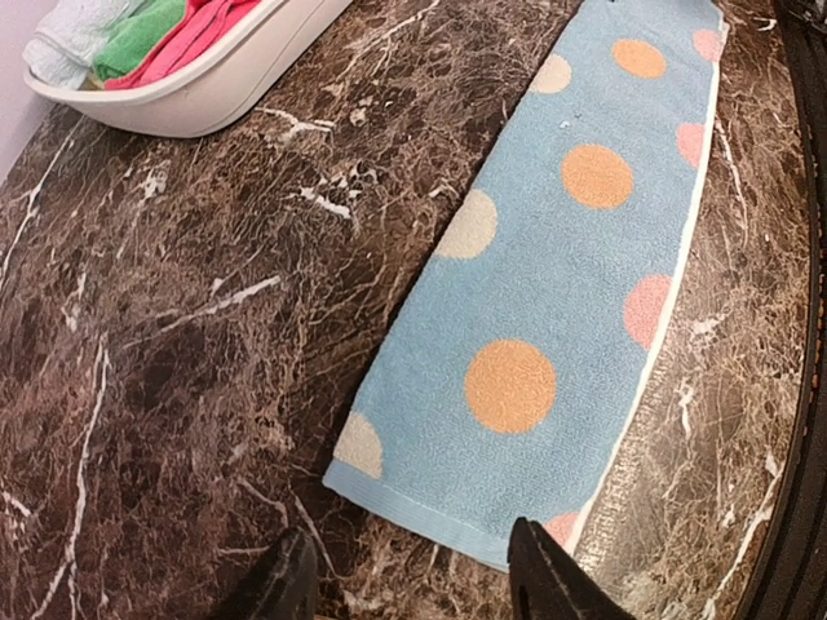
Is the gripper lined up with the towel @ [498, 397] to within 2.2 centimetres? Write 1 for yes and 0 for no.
0
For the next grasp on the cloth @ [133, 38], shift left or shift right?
left
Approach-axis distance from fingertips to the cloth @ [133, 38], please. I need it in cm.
24.1 centimetres
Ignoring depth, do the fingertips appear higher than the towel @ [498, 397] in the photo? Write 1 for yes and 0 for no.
0
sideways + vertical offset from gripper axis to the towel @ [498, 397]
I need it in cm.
right 4.2 centimetres, then down 3.4 centimetres
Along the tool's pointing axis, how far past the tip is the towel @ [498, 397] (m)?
0.109 metres
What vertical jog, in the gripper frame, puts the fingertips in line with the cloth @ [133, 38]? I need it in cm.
up 17.4 centimetres
